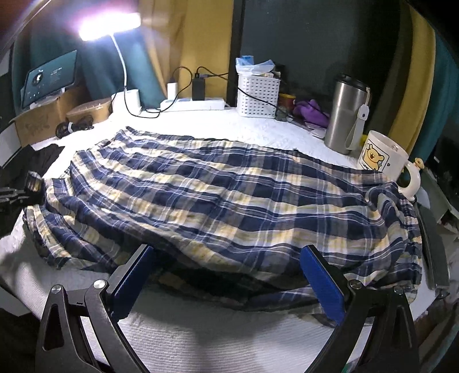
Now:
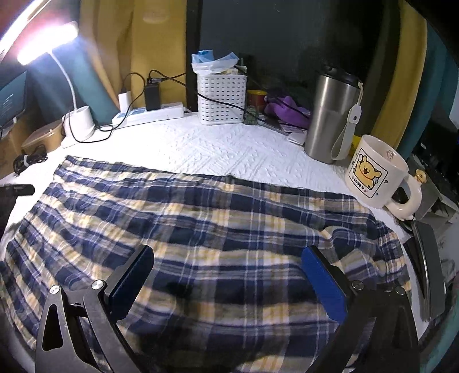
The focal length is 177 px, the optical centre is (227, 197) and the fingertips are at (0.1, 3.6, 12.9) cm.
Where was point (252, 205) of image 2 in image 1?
[279, 163]
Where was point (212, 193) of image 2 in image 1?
[250, 158]
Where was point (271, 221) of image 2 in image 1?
[293, 177]
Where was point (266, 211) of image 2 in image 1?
[288, 168]
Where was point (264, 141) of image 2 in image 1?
[292, 133]
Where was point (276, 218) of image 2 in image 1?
[297, 175]
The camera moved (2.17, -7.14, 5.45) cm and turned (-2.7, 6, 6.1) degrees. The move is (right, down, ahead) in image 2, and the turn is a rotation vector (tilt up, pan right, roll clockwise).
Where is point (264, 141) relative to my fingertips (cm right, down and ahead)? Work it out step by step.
In image 1: (292, 133)
Lens distortion: too large to triangulate
Depth by eye ≈ 31.4 cm
Right of the camera ≈ 7.0 cm
Down from the camera ≈ -10.4 cm
Offset = (right, down, depth) - fingertips = (7.0, -10.4, 31.4) - (0.1, 3.6, 12.9) = (6.9, -14.0, 18.5) cm
Is that point where the fingertips would close? no
